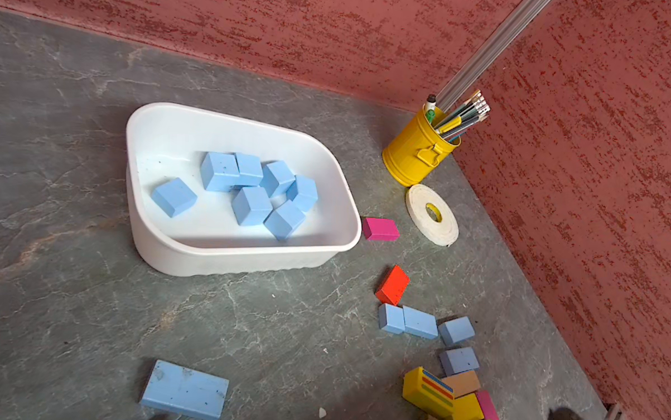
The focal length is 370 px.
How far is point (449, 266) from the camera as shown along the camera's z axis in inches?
25.23

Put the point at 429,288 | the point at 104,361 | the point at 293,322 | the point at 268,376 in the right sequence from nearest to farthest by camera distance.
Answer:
the point at 104,361 → the point at 268,376 → the point at 293,322 → the point at 429,288

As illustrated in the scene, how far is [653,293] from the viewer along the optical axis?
2.161 feet

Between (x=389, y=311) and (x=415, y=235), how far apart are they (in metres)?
0.188

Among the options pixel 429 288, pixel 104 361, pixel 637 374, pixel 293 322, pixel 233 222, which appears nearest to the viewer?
pixel 104 361

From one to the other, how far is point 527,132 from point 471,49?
0.221 m

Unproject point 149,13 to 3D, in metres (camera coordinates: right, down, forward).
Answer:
(-0.237, -0.236, 0.506)

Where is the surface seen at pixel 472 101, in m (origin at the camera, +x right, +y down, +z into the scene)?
(0.240, -0.177, 0.643)

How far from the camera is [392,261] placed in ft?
1.840

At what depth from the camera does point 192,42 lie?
56.4 cm

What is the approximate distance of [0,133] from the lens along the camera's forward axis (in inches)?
13.87

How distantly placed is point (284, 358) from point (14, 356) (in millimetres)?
206

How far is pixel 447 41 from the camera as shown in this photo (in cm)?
79.4

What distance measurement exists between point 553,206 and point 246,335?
27.75 inches

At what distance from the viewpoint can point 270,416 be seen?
1.125 feet

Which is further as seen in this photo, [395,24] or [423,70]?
[423,70]

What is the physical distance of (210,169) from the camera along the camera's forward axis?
42.4cm

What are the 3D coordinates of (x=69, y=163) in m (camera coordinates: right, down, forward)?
(-0.247, -0.040, 0.371)

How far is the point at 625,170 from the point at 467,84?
0.387 metres

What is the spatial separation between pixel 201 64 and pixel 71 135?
22.2 cm

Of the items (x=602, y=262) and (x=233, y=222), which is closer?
(x=233, y=222)

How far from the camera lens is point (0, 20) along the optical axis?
0.415m

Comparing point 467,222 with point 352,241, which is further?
point 467,222
